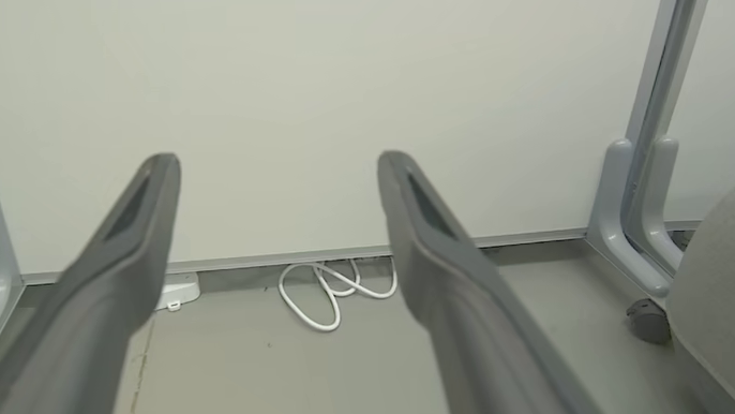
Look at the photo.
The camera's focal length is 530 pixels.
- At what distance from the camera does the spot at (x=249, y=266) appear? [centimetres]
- It's roughly 83.2 centimetres from the lens.
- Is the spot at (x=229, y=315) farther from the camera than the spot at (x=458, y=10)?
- yes
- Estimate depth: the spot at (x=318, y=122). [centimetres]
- Estimated at 72.7 centimetres.
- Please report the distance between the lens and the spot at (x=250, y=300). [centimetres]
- 85.6 centimetres or so.
